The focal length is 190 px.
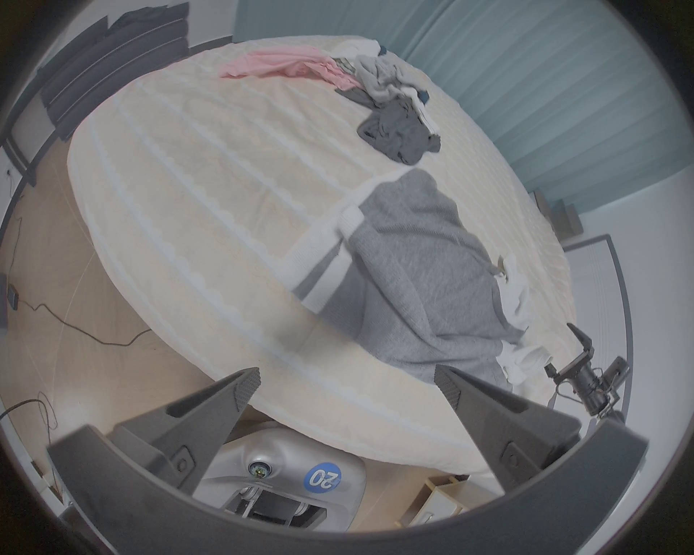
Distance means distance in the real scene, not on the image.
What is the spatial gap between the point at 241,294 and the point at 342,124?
0.37 metres

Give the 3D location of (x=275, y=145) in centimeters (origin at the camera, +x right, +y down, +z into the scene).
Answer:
(-11.1, -20.7, 24.7)

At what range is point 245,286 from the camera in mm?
200

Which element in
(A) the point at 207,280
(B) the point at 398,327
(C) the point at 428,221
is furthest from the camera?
(C) the point at 428,221

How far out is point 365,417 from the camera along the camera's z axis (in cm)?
22.5

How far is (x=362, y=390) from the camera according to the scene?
22.8cm

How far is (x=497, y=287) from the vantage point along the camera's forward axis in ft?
1.17

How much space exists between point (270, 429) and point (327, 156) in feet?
1.88

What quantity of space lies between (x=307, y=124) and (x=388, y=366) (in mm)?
426

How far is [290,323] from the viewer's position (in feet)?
0.69

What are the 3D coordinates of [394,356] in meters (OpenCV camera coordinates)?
(0.066, 0.107, 0.237)

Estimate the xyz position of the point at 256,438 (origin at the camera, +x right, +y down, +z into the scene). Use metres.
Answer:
(-0.199, 0.361, 0.312)

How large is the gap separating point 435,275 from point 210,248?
1.071 feet

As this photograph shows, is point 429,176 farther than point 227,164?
Yes

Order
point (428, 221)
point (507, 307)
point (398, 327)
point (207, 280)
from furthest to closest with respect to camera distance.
1. point (507, 307)
2. point (428, 221)
3. point (398, 327)
4. point (207, 280)

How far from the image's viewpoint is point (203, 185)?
19.7cm

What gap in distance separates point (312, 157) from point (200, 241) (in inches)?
8.18

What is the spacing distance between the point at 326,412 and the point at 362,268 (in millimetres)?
198

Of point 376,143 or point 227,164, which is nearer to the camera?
point 227,164

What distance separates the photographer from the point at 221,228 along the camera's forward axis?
0.20 m

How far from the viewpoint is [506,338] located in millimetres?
344

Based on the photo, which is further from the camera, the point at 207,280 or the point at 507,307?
the point at 507,307

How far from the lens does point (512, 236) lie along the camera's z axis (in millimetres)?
498
